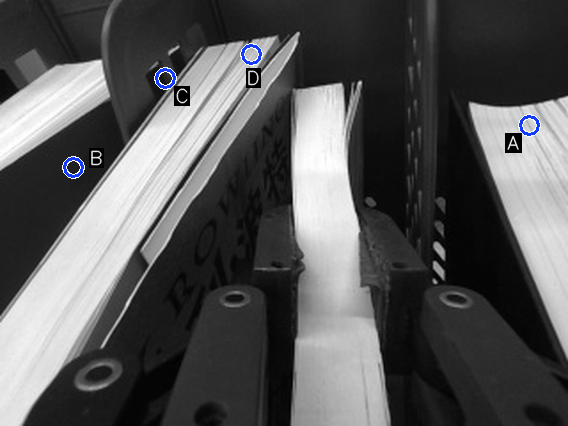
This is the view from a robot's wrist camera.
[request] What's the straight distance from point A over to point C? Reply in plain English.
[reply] The real-world distance between point A and point C is approximately 13 centimetres.
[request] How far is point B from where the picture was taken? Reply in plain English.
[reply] The distance between the lens and point B is 13 centimetres.
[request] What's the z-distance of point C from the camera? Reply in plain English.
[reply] In camera coordinates, point C has a depth of 13 centimetres.
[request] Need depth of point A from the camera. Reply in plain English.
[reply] From the viewpoint of this photo, point A is 13 centimetres away.
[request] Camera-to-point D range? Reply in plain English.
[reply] Looking through the camera, point D is about 13 centimetres away.
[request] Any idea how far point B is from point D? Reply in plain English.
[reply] In the real scene, point B and point D are separated by 7 centimetres, point to point.
